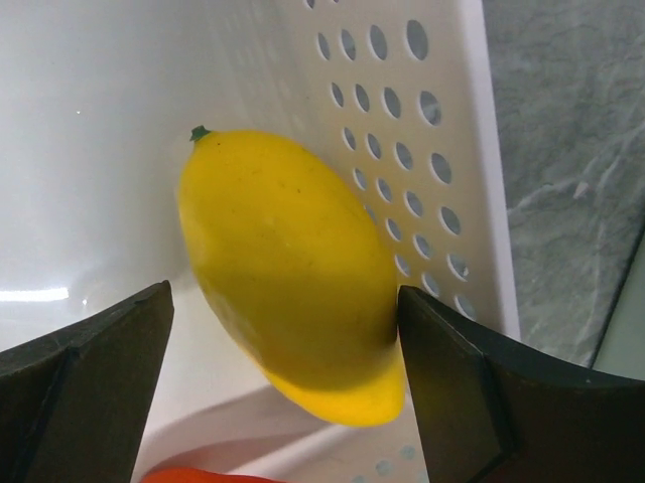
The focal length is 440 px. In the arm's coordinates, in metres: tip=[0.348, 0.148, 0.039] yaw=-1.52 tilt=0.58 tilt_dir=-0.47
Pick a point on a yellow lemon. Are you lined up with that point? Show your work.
Yellow lemon: at (295, 272)
Spot straight below the gripper: (285, 294)
Error right in the picture ≈ -0.005 m (measured in the arm's xy plane; from this camera angle, the point appears right of the landing spot)
Error up in the picture ≈ 0.021 m
Picture right, in the arm's axes = (cos(yaw), sin(yaw)) = (cos(-1.52), sin(-1.52)) = (0.051, -0.999)
Picture up, in the arm's axes = (-sin(yaw), cos(yaw)) = (0.999, 0.051)
Move = error right * picture right + error up * picture up = -0.005 * (0.051, -0.999) + 0.021 * (0.999, 0.051) = (0.021, 0.006) m
Goal = tip + move = (0.348, 0.148) + (0.021, 0.006) = (0.369, 0.154) m
Length of the move = sqrt(0.021^2 + 0.006^2) = 0.022 m
Lined up (within 0.02 m)? 0.022 >= 0.02, so no
